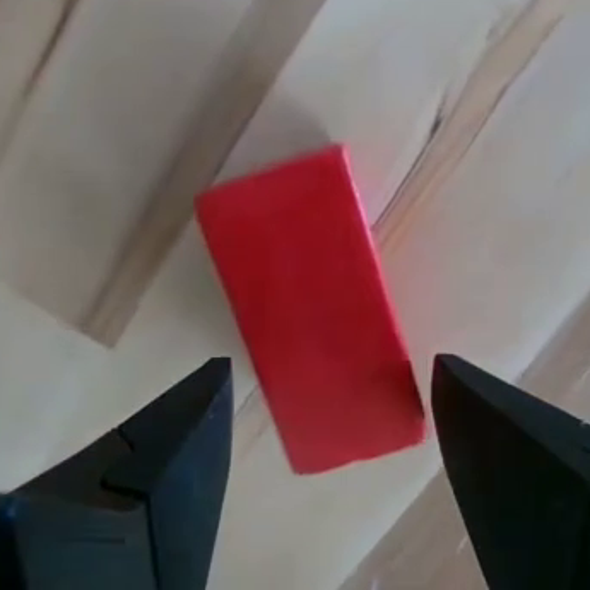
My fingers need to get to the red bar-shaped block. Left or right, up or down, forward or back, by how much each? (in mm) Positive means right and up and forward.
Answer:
-5, +15, +1
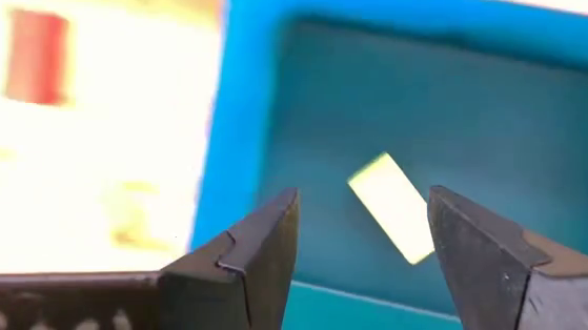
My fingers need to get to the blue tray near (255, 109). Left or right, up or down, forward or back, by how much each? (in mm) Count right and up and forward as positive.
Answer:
-59, +2, +104
